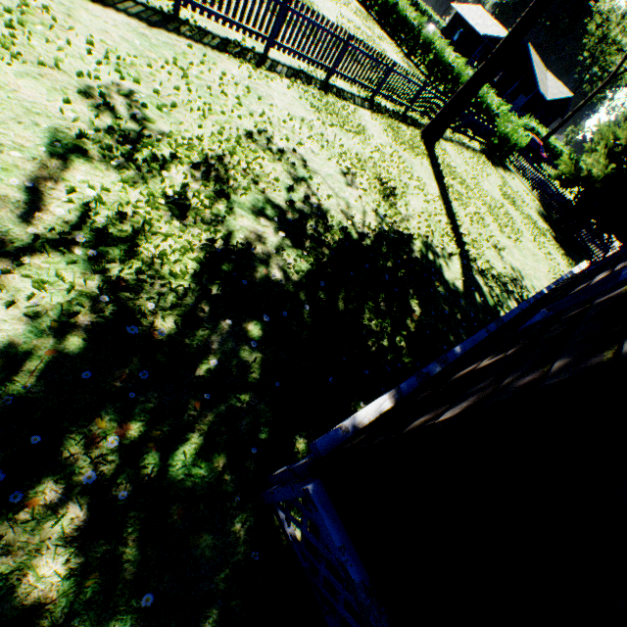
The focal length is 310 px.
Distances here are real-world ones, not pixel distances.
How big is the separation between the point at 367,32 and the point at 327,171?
20.5 metres

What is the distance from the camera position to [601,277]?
142 inches

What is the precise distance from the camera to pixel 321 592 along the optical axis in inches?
104

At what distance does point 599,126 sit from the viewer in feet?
59.6

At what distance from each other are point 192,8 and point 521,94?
5397 cm

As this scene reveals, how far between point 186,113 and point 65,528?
5915 mm

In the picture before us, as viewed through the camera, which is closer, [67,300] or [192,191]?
[67,300]

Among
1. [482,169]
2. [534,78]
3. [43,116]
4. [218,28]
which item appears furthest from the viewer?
[534,78]

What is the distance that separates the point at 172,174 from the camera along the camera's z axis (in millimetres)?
4453

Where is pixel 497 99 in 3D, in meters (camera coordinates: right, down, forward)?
(12.81, -14.93, 21.86)

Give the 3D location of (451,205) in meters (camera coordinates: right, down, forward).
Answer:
(4.66, -3.67, 10.62)

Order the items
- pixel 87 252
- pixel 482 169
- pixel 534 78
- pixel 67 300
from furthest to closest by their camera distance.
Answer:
pixel 534 78, pixel 482 169, pixel 87 252, pixel 67 300

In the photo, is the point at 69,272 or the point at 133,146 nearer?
the point at 69,272

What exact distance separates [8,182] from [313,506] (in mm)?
4189

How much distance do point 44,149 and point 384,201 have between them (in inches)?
258

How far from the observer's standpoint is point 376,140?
32.9 ft

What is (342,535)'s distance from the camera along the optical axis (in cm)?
204

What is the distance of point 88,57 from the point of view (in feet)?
15.8

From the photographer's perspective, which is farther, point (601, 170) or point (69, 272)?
point (601, 170)

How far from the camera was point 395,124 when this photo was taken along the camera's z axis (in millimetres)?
12047

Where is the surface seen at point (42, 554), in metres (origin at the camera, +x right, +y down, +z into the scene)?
(-1.77, 1.57, 2.04)

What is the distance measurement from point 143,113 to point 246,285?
3.28 m

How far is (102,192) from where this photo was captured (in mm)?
3695
